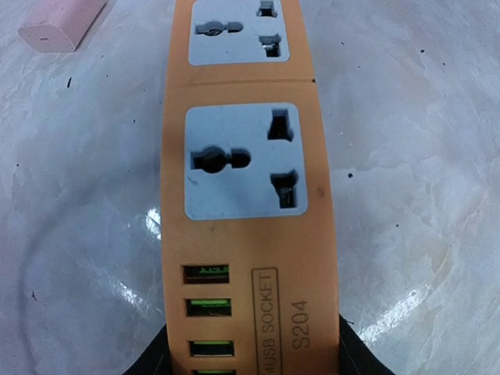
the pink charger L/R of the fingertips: left
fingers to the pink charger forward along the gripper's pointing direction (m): 0.064
